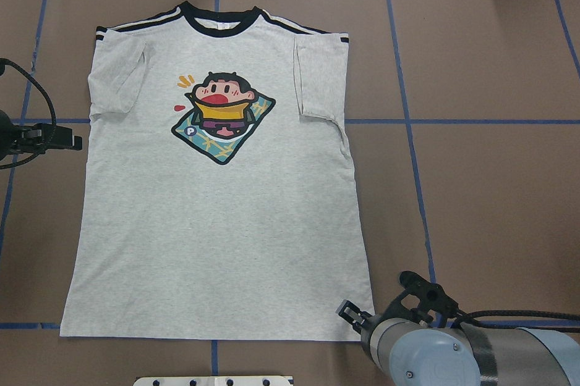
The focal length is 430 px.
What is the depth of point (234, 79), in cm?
93.2
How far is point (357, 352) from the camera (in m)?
0.743
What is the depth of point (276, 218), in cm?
82.7
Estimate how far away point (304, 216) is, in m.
0.829
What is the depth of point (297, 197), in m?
0.840
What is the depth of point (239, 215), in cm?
82.7
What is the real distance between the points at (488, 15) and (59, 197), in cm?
102.8
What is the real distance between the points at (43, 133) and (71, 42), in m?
0.463
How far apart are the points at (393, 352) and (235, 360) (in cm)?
34.0
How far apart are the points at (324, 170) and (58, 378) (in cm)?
60.2
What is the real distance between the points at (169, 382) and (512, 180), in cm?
75.4
